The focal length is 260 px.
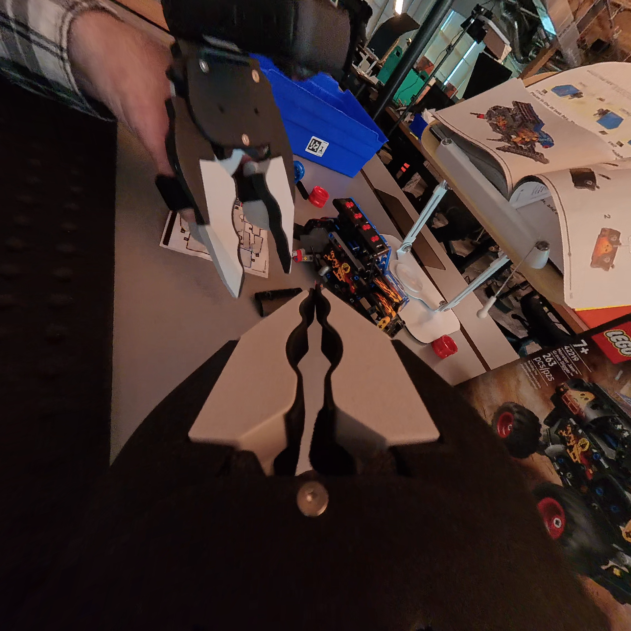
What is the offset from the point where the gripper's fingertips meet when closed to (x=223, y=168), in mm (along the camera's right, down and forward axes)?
(-66, -89, 35)

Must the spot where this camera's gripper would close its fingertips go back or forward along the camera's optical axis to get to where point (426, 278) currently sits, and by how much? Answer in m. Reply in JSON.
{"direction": "forward", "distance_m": 0.360}

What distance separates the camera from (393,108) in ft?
7.260

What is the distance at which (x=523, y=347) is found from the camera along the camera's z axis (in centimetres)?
207.8

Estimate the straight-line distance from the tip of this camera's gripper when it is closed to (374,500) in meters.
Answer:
0.115

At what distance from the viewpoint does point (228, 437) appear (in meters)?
0.064

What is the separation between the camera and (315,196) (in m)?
0.440

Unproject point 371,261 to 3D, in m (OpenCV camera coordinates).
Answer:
(0.059, -0.057, 0.280)

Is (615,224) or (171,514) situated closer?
(171,514)

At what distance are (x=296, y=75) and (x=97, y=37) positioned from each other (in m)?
0.138

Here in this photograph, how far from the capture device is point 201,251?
0.266m

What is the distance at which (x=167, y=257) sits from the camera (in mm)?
243

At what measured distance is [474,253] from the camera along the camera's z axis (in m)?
1.926

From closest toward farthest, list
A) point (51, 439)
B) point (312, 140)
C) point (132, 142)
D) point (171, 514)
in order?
point (171, 514)
point (51, 439)
point (132, 142)
point (312, 140)

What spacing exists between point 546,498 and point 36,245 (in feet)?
1.585

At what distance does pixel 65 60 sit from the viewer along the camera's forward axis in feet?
0.554

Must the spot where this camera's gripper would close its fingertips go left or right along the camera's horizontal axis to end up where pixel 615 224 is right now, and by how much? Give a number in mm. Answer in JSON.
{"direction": "right", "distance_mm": 266}

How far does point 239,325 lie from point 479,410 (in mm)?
309

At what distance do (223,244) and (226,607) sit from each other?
0.195 meters

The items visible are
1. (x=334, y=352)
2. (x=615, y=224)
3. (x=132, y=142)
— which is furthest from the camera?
(x=132, y=142)

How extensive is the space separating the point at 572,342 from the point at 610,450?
9.9 centimetres

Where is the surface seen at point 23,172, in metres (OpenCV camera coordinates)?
(-0.214, -0.105, 0.194)

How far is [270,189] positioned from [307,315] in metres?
0.151

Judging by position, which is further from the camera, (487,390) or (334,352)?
(487,390)

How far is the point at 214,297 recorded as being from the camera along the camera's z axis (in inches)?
9.67

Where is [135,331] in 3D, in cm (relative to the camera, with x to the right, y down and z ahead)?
(-13.2, 1.2, 19.4)
